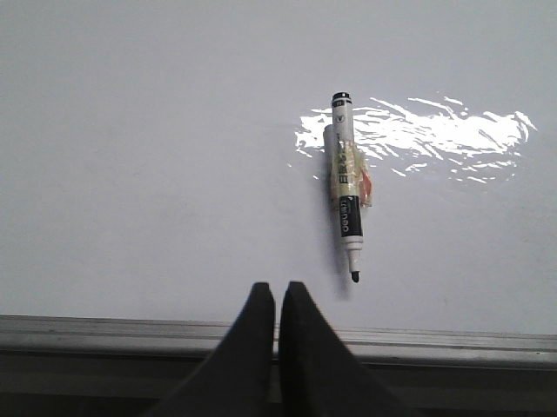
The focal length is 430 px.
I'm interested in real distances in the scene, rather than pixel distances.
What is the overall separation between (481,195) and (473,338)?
104 mm

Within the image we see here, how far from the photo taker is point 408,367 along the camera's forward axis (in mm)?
277

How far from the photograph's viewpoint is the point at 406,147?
0.332m

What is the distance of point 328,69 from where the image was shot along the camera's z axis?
35.4 cm

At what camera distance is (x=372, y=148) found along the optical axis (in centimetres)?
33.1

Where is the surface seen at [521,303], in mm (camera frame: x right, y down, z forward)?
(165, 76, 294)

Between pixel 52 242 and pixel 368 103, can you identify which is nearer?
pixel 52 242

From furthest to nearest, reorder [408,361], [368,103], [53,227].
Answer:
[368,103], [53,227], [408,361]

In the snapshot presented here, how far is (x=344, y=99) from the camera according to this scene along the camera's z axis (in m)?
0.310

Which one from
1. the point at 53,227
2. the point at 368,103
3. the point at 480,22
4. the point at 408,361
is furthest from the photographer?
the point at 480,22

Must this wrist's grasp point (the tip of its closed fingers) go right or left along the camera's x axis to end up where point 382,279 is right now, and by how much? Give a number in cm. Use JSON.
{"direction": "right", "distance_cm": 7.1}

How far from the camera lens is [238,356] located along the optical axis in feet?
0.254

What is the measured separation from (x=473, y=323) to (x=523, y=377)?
1.82 inches

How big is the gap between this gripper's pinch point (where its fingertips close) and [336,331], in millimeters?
180

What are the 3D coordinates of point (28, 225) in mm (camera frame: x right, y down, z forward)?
(-173, 24, 300)

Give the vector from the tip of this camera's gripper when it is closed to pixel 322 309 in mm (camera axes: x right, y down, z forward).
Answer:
(29, 46, 171)

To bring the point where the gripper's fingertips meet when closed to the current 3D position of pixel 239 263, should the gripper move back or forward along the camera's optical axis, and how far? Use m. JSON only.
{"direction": "forward", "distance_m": 0.179}

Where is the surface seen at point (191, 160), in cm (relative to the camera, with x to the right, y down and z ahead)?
(-6.6, -2.3, 32.1)

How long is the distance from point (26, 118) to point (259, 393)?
0.333m

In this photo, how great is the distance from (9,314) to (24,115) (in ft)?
0.481

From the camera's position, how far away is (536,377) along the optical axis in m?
0.285

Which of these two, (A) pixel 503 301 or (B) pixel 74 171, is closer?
(A) pixel 503 301

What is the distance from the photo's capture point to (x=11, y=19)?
0.359 metres

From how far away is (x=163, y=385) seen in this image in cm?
28.0

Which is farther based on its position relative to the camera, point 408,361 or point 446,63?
point 446,63

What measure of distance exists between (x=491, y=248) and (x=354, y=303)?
0.107 metres

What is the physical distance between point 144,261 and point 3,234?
9.8 cm
